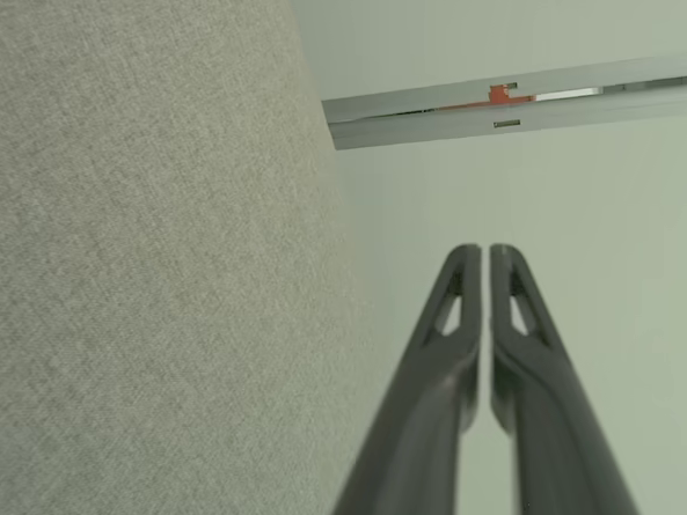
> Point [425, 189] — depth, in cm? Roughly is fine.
Depth: 80 cm.
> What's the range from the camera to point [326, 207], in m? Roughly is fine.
Estimated at 0.40 m.
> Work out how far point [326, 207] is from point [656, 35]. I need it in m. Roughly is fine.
It comes to 0.49 m.
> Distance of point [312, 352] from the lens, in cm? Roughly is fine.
It's 36 cm away.
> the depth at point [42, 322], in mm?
Maybe 190 mm.
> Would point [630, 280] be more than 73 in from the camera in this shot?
no
